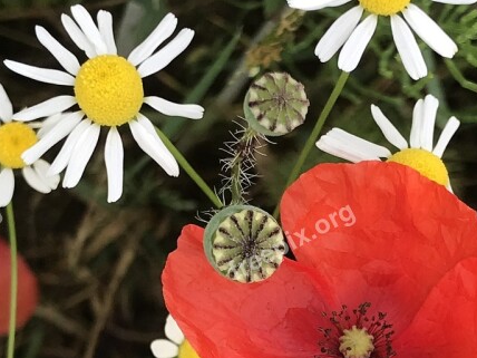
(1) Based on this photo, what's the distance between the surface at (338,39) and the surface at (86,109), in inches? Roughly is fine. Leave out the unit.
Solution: 2
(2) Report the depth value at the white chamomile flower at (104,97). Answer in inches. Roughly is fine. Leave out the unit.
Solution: 9
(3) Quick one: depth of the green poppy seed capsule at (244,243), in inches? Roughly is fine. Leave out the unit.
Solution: 8
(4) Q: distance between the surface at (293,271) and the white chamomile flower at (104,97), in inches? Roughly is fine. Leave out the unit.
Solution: 2
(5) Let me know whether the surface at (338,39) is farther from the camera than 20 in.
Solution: No.
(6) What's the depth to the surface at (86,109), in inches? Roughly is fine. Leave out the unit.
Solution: 9
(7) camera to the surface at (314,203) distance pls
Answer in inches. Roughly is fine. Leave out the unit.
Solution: 9
